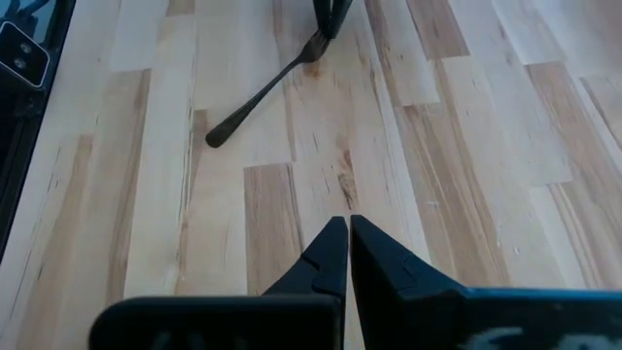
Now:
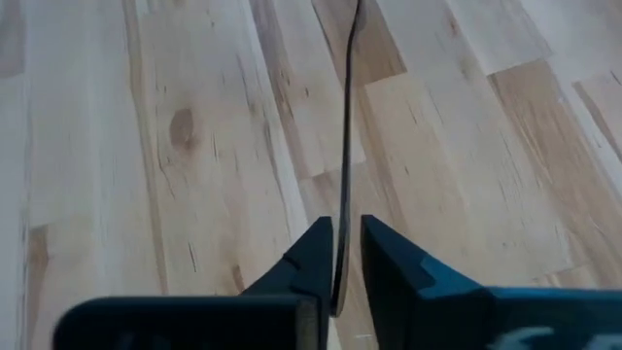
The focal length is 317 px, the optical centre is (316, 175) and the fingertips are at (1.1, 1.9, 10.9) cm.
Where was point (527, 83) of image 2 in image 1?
[550, 74]
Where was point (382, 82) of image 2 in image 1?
[453, 59]
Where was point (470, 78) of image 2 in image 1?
[512, 65]
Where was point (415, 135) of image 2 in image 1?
[475, 93]
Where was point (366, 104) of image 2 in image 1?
[442, 71]
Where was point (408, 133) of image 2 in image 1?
[469, 92]
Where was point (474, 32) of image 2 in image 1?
[516, 37]
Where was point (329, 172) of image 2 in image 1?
[416, 106]
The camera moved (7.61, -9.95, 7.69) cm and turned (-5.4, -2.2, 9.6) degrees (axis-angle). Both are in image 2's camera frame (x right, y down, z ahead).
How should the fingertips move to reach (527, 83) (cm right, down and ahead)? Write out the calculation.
Same point in image 1: (550, 74)
Lens distortion: small
With the camera's turn undone = (550, 74) rotated by (5.4, 2.2, -9.6) degrees = (555, -6)
Shift in y = -6 - 83 = -89 px
Pixels from centre = -6 - 175 = -181 px
Depth = (focal length * move down - pixels from centre * move ahead) / shift = (317 * (-9.95) - (-181) * 7.69) / (-89) = (-3154.15 - (-1391.89)) / (-89) = -1762.26 / (-89) = 19.8 cm
Right of the camera = (x - centre x) * depth / focal length = (527 - 316) * 19.8 / 317 = 13.2 cm
Down from the camera = (y - centre y) * depth / focal length = (83 - 175) * 19.8 / 317 = -5.7 cm
From the fingertips = (right, down, depth) - fingertips = (13.2, -5.7, 19.8) - (1.1, 1.9, 10.9) = (12.1, -7.6, 8.9) cm
Between the fingers? no
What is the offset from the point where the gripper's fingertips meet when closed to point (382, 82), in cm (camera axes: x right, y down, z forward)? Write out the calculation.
Same point in image 1: (453, 59)
Lens distortion: small
With the camera's turn undone = (453, 59) rotated by (5.4, 2.2, -9.6) degrees = (449, -2)
Shift in y = -2 - 82 = -84 px
Pixels from centre = -2 - 175 = -177 px
Depth = (focal length * move down - pixels from centre * move ahead) / shift = (317 * (-9.95) - (-177) * 7.69) / (-84) = (-3154.15 - (-1361.13)) / (-84) = -1793.02 / (-84) = 21.3 cm
Right of the camera = (x - centre x) * depth / focal length = (382 - 316) * 21.3 / 317 = 4.4 cm
Down from the camera = (y - centre y) * depth / focal length = (82 - 175) * 21.3 / 317 = -6.2 cm
From the fingertips = (right, down, depth) - fingertips = (4.4, -6.2, 21.3) - (1.1, 1.9, 10.9) = (3.3, -8.1, 10.4) cm
Between the fingers? no
